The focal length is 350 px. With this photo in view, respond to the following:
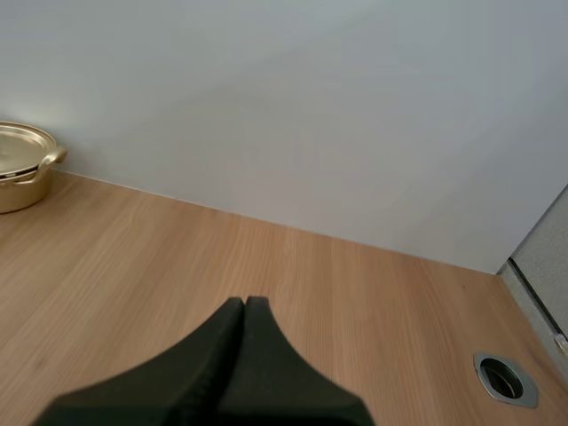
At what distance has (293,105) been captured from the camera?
1.640ft

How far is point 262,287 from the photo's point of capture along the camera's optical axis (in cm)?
49.3

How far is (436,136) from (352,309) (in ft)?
0.934

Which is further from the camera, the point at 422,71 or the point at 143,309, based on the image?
the point at 422,71

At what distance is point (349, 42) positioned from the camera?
445 millimetres

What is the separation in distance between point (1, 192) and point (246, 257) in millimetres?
348

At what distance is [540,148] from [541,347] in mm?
303

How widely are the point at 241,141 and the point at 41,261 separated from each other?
320mm

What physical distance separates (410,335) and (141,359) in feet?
1.153

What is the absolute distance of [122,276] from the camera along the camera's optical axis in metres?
0.453

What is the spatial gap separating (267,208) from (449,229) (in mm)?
322

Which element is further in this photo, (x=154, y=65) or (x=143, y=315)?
(x=154, y=65)

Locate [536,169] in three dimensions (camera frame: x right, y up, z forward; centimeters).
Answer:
(38.8, 7.2, 52.8)

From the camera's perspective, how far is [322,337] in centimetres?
44.8

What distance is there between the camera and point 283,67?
1.545 feet

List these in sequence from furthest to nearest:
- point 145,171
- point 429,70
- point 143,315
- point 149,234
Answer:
point 145,171, point 149,234, point 429,70, point 143,315

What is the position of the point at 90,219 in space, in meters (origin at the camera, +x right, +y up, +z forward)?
(-0.300, -0.005, 0.523)

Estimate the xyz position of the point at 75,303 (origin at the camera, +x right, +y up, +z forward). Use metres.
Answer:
(-0.250, -0.104, 0.406)

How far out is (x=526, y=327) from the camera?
550 mm

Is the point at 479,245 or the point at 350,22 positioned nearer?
the point at 350,22

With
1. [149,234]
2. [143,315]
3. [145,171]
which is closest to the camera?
[143,315]

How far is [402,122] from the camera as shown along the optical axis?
1.648 feet

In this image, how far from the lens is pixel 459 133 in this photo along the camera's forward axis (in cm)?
50.5
